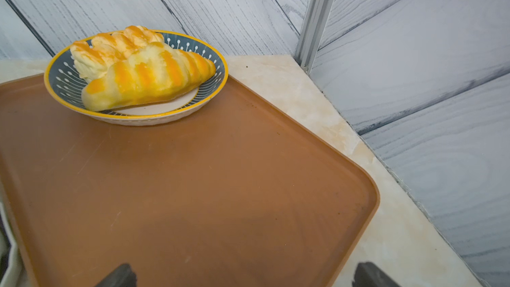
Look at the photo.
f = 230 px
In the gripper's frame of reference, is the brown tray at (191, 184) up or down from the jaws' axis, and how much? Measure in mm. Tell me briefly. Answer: Move 46mm down.
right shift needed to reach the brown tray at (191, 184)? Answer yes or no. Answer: no
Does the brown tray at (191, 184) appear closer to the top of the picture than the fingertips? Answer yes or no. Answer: Yes.
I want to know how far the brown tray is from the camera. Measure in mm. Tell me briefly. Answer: 215mm.
